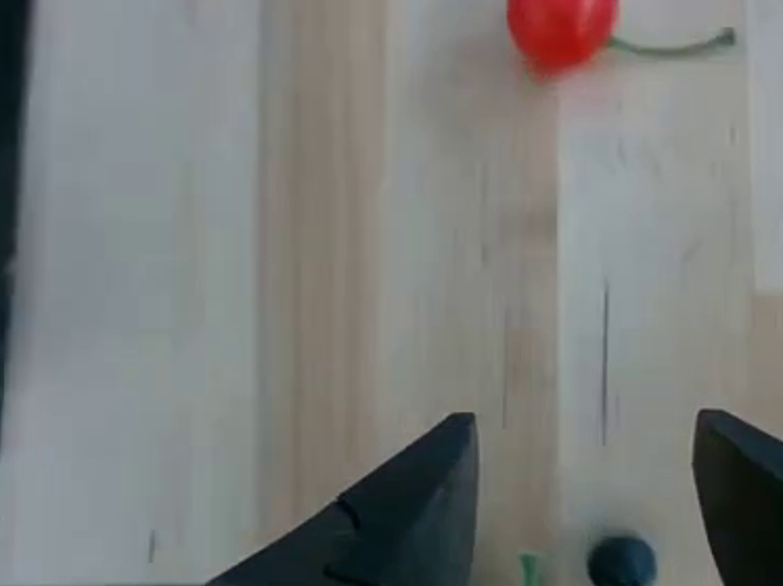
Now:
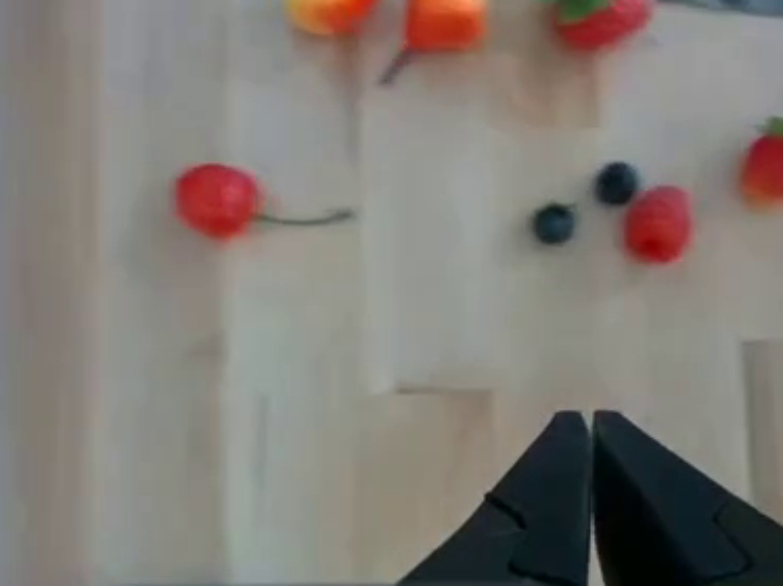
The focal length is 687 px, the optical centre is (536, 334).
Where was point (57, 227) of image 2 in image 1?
[335, 62]
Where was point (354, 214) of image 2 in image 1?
[740, 40]
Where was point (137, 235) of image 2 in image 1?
[436, 71]
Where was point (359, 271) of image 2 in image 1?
[741, 119]
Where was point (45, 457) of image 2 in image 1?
[319, 363]
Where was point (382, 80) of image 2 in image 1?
out of view
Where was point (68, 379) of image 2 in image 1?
[348, 262]
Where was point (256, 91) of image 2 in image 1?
out of view
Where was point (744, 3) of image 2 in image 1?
out of view
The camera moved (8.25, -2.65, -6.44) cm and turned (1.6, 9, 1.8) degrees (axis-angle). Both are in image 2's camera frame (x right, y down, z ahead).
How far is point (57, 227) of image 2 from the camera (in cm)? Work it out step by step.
Match in image 1: (335, 62)
Lens distortion: small
With the camera's turn undone = (335, 62) rotated by (-1.6, -9, -1.8) degrees = (205, 76)
Shift in y = 76 - 227 = -151 px
Pixels from centre = 76 - 334 = -258 px
Depth = (focal length · move down - pixels from centre · move ahead) / shift = (687 · (-2.65) - (-258) · (-6.44)) / (-151) = (-1820.55 - 1661.52) / (-151) = -3482.07 / (-151) = 23.1 cm
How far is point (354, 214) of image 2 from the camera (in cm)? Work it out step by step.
Match in image 1: (740, 40)
Lens distortion: small
With the camera's turn undone = (740, 40) rotated by (-1.6, -9, -1.8) degrees = (617, 67)
Shift in x = 617 - 354 = 263 px
Pixels from centre = 617 - 536 = 81 px
Depth = (focal length · move right - pixels from centre · move ahead) / shift = (687 · 8.25 - 81 · (-6.44)) / 263 = (5667.75 - (-521.64)) / 263 = 6189.39 / 263 = 23.5 cm
